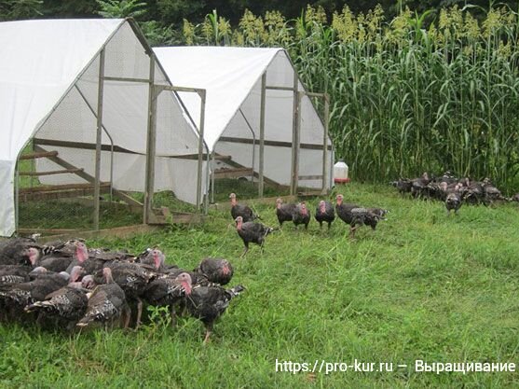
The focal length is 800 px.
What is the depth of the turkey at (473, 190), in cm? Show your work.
Edge pixels: (469, 178), (469, 203)
Physical span ~ 32.9 cm
Span in pixels = 203 - 178 = 25 px
Depth = focal length * physical span / span in pixels = 800 * 32.9 / 25 = 1052.8 cm
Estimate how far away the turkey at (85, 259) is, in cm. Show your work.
Edge pixels: (73, 255), (104, 261)
Physical span ~ 22.3 cm
Span in pixels = sqrt((104 - 73)**2 + (261 - 255)**2) = 32 px
Depth = focal length * physical span / span in pixels = 800 * 22.3 / 32 = 557.5 cm
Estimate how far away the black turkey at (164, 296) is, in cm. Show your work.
Edge pixels: (187, 272), (170, 313)
Physical span ~ 28.0 cm
Span in pixels = sqrt((187 - 170)**2 + (313 - 272)**2) = 44 px
Depth = focal length * physical span / span in pixels = 800 * 28.0 / 44 = 509.1 cm
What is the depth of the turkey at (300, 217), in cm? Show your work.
Edge pixels: (305, 202), (305, 229)
Physical span ~ 28.9 cm
Span in pixels = 229 - 202 = 27 px
Depth = focal length * physical span / span in pixels = 800 * 28.9 / 27 = 856.3 cm
